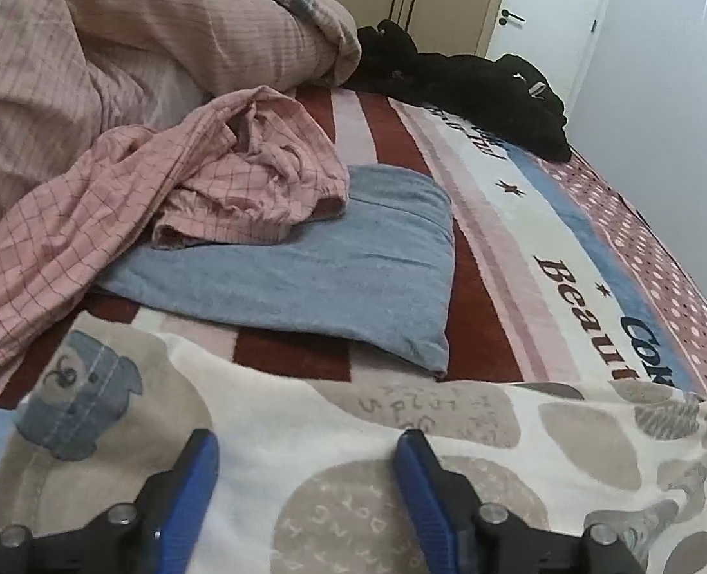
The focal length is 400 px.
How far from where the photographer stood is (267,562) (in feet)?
0.262

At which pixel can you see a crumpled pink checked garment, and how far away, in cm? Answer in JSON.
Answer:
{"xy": [183, 192], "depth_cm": 30.0}

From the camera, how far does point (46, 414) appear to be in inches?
3.34

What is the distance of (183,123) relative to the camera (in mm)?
327

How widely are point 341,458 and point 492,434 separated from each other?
6.7 cm

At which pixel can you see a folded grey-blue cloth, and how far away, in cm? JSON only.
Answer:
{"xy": [311, 282], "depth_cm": 27.3}

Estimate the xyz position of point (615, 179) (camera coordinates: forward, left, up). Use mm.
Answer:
(2034, -1669, 726)

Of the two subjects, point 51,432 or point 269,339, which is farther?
point 269,339

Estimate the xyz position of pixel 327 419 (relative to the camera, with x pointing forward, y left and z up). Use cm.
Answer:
(12.1, 0.8, -4.2)

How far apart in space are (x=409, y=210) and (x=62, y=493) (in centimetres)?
32.3

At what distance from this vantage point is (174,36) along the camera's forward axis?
0.401m

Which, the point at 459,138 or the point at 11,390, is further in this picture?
the point at 459,138

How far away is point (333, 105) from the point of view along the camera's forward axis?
0.714 meters

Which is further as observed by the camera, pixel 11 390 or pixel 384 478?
pixel 11 390

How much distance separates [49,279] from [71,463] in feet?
0.643

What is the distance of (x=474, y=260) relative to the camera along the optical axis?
1.256 feet

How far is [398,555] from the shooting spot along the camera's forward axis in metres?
0.087

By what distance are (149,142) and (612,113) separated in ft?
8.980

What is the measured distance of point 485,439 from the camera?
0.449ft
